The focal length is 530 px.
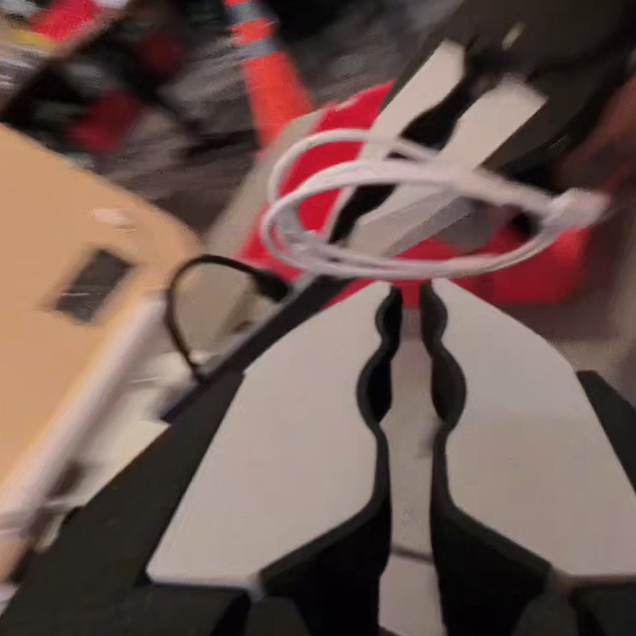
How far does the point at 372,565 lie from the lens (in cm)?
7.4

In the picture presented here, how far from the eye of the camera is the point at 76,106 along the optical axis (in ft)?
15.09

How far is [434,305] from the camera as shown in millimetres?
113

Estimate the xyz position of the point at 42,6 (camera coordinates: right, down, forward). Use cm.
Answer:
(-215.1, -254.9, 492.2)

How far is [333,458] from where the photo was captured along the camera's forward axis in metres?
0.08

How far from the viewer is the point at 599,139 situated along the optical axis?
0.21 metres

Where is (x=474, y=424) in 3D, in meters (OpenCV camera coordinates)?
(0.026, 0.017, 0.080)

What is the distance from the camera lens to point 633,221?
1.224 feet

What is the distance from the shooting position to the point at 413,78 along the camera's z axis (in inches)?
8.93

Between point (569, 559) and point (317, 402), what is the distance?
0.149 ft

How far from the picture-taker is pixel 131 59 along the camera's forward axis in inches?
110.84

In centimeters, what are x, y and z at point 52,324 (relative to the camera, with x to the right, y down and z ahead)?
(-20.0, 0.6, 46.8)

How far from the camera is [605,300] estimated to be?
351 millimetres
